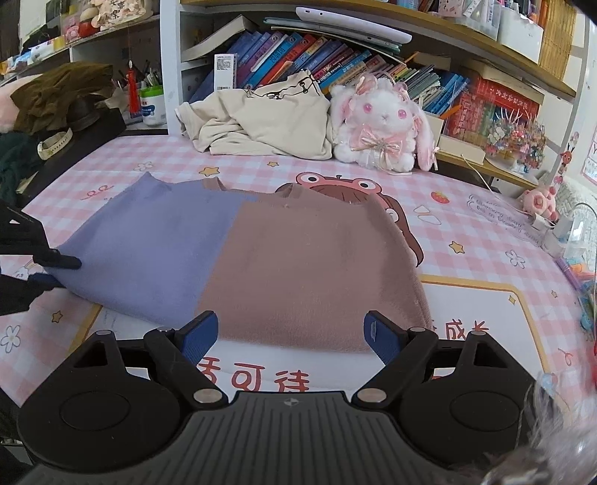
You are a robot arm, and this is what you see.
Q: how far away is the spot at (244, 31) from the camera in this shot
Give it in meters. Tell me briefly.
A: The spot at (244, 31) sits 0.476 meters from the camera.
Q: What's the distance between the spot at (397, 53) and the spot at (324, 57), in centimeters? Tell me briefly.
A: Taking depth into account, the spot at (397, 53) and the spot at (324, 57) are 15.5 centimeters apart.
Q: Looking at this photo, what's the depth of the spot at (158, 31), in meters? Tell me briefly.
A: Along the camera's viewing axis, the spot at (158, 31) is 0.612 meters out.
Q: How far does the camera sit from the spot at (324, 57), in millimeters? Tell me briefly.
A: From where the picture was taken, the spot at (324, 57) is about 487 millimeters away.
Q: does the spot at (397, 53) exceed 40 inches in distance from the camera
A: no
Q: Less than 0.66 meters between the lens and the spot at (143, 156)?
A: yes
